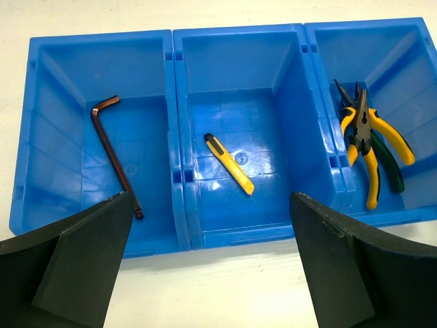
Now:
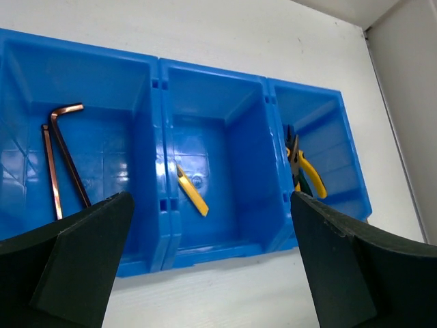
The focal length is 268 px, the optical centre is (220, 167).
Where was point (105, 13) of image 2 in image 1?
[143, 9]
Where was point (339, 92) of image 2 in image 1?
[420, 19]
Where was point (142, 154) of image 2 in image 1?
hidden
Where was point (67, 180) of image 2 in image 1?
[115, 166]
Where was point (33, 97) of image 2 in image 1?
[84, 97]
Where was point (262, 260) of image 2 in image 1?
hidden
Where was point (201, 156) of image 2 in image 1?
[246, 131]
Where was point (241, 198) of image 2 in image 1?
[293, 172]
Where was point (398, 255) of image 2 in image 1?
on the gripper
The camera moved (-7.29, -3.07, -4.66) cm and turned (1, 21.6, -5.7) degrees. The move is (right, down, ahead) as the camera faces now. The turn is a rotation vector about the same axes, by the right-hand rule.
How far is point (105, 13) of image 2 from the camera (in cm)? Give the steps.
In image 1: (143, 9)
Lens distortion: small
Without the rotation = (143, 9) rotated by (-1, -21.6, 5.7) degrees = (36, -29)
Disparity in x = 36 - 105 = -69 px
Pixels from centre = 36 - 220 = -184 px
Depth = (focal length * move right - pixels from centre * move ahead) / disparity = (268 * (-7.29) - (-184) * (-4.66)) / (-69) = (-1953.72 - 857.44) / (-69) = -2811.16 / (-69) = 40.7 cm
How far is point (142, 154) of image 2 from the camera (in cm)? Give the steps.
In image 1: hidden, so can't triangulate
Estimated depth: about 32.6 cm
